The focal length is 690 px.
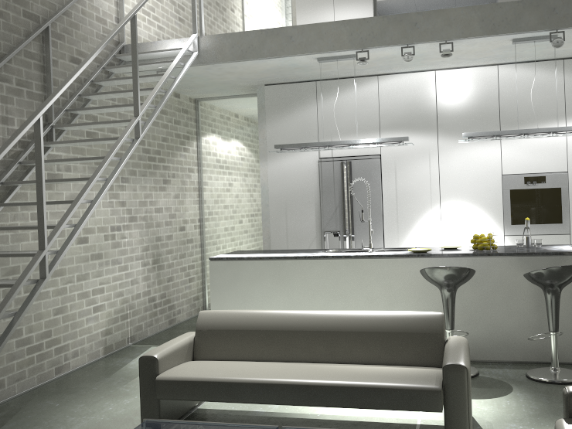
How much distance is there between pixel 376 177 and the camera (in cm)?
826

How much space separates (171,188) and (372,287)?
334cm

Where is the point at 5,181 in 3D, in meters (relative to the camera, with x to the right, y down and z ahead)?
(-2.28, -0.27, 5.52)

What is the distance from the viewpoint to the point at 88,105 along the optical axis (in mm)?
6662

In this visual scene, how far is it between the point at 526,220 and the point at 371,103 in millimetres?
2516

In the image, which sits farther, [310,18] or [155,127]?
[310,18]

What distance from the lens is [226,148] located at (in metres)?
9.46

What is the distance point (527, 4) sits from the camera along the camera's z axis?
640cm

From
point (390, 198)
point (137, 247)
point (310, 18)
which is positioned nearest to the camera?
point (137, 247)

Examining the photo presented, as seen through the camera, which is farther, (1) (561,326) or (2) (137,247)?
(2) (137,247)

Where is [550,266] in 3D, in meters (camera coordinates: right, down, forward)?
(2.31, 0.45, 6.04)

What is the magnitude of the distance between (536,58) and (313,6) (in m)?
4.02

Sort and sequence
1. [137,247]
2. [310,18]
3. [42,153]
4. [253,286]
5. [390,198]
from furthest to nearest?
[310,18] > [390,198] > [137,247] > [253,286] > [42,153]

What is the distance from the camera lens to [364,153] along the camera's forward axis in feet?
27.3

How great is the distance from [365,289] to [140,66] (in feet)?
10.4

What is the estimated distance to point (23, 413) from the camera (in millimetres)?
5108

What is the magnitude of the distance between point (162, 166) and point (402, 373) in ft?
16.4

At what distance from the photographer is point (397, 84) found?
26.9 feet

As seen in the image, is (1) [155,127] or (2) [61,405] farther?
(1) [155,127]

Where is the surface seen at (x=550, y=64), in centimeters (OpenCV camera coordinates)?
(298, -169, 777)

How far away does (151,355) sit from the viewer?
177 inches

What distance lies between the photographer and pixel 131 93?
21.1 ft

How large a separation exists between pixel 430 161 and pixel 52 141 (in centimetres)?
437
